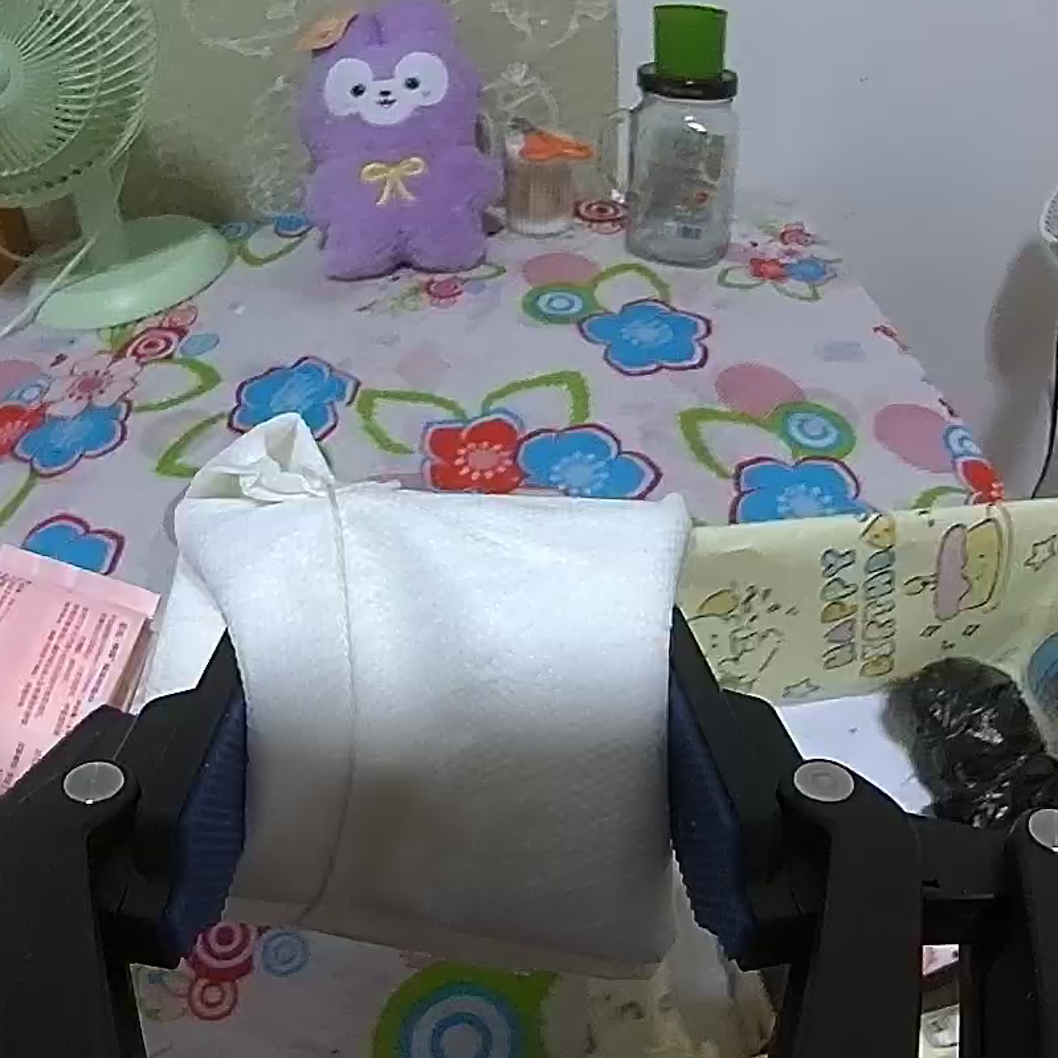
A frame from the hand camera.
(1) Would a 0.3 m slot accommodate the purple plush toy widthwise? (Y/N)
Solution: Y
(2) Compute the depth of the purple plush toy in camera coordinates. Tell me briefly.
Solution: About 0.560 m from the camera.
